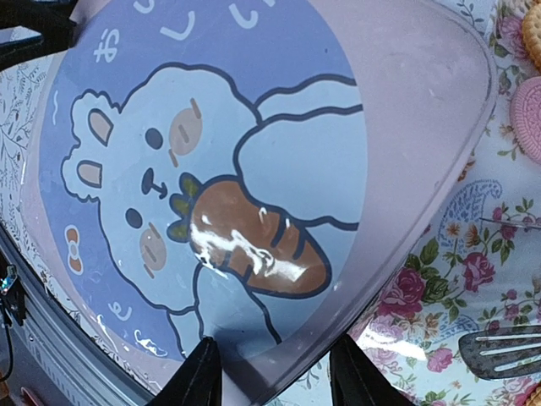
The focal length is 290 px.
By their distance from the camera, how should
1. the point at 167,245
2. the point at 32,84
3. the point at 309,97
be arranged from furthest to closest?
the point at 32,84
the point at 167,245
the point at 309,97

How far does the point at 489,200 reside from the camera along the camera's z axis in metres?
0.11

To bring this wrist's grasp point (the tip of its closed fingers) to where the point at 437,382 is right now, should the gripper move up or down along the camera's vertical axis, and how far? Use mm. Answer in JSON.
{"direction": "down", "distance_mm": 45}

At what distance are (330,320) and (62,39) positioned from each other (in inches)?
6.26

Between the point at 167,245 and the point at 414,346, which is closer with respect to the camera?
the point at 167,245

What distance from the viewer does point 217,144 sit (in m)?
0.08

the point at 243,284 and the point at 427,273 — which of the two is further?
the point at 427,273

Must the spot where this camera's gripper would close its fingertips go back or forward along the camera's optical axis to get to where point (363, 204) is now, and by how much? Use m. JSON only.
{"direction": "back", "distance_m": 0.024}

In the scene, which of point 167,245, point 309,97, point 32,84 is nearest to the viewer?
point 309,97

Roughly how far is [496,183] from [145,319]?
0.537ft

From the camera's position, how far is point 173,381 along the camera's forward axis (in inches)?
2.51

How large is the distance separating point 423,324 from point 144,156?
5.63 inches

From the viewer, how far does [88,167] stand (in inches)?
4.19

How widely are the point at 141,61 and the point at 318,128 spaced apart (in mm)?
71

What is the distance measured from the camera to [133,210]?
0.10m

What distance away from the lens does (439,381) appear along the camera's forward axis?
0.379ft

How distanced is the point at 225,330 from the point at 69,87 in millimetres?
128

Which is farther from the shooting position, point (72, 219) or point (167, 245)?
point (72, 219)

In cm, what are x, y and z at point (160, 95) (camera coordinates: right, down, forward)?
(-3.8, -3.6, 8.8)

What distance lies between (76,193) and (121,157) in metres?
0.04

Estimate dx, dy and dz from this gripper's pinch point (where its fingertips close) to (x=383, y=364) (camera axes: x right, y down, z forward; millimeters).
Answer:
(57, 33, 33)

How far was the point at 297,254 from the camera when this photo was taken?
7.7 centimetres

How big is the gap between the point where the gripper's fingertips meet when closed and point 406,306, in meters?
0.07

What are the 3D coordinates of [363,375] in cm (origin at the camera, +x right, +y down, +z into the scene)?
(2.5, 4.7, 6.5)

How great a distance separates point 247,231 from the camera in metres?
0.08

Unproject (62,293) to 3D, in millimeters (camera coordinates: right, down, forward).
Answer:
(-205, 90, 220)

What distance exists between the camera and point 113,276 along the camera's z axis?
10.6 cm
